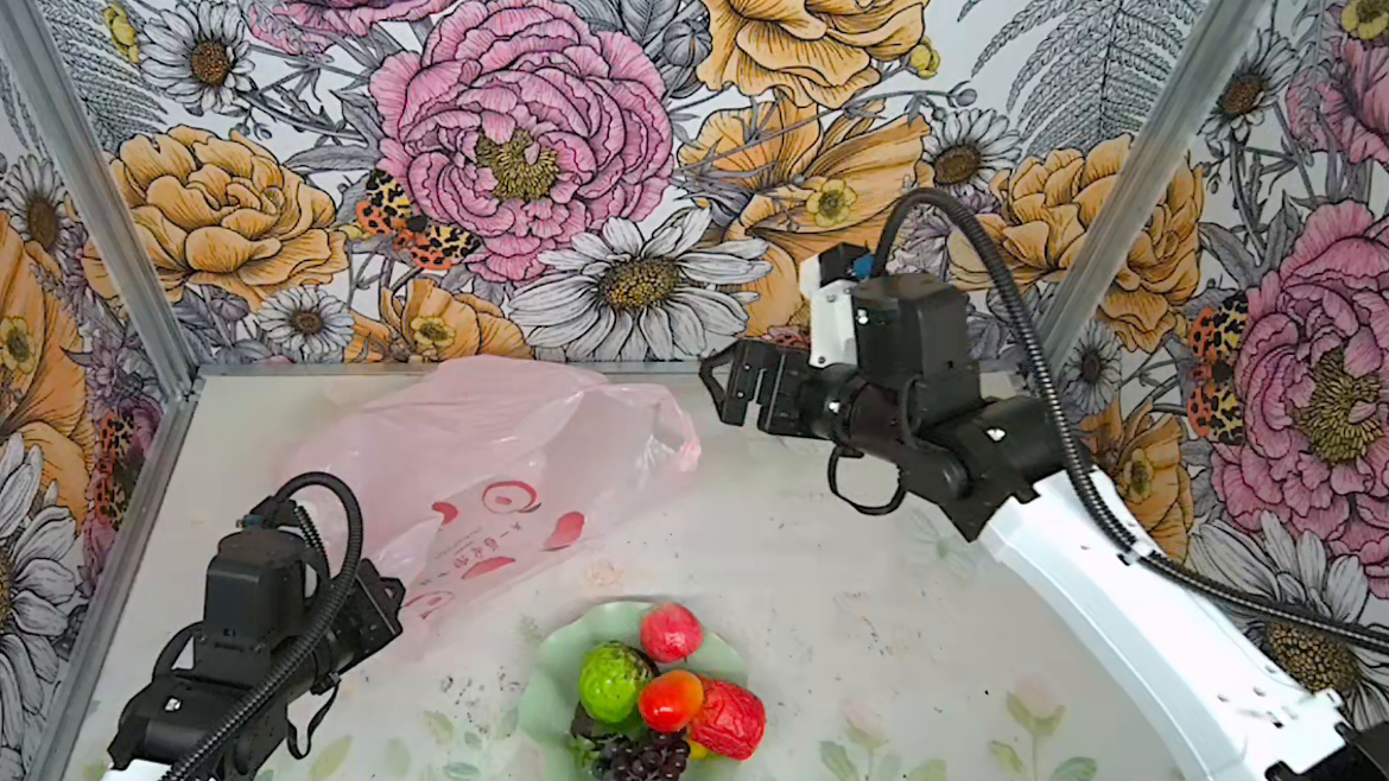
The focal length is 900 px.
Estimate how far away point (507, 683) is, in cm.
94.6
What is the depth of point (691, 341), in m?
1.264
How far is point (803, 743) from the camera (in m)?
0.909
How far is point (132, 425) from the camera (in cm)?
116.4
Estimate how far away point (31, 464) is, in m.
0.945
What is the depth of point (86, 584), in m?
1.055
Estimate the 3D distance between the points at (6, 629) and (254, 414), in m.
0.413
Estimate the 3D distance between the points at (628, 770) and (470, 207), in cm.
67.2
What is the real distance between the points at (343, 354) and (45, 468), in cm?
42.5
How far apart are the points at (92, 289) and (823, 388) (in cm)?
87.2
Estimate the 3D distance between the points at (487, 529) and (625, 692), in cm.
30.5
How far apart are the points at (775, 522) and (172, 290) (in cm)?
83.4
